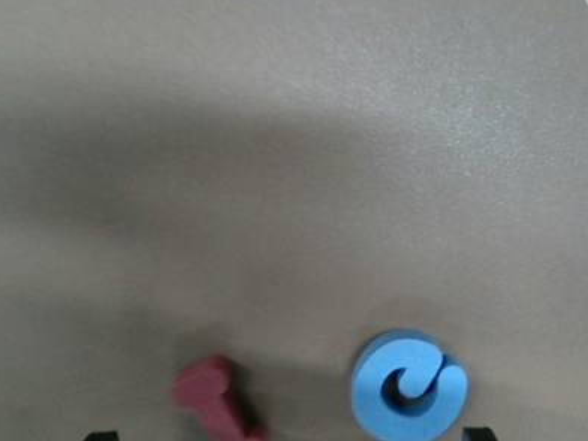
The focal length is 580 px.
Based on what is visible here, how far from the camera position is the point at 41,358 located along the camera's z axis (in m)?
0.169

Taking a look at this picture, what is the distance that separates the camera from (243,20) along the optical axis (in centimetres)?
15.2

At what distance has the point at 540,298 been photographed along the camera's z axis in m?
0.163

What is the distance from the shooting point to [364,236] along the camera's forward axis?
162mm

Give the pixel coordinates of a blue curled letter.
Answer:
(407, 387)

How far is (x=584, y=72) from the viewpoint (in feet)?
0.498

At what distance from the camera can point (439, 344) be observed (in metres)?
0.166

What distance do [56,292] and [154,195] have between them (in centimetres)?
4.0

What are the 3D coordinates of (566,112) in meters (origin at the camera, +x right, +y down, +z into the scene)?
(0.075, -0.030, 0.154)

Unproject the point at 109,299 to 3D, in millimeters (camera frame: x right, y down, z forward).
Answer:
(-51, 22, 166)

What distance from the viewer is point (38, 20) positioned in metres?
0.153

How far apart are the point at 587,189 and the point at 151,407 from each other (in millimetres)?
140

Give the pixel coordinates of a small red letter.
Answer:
(222, 414)

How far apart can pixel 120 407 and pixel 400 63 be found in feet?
0.412

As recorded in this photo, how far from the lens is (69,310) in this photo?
0.545 feet

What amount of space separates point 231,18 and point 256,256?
64 mm
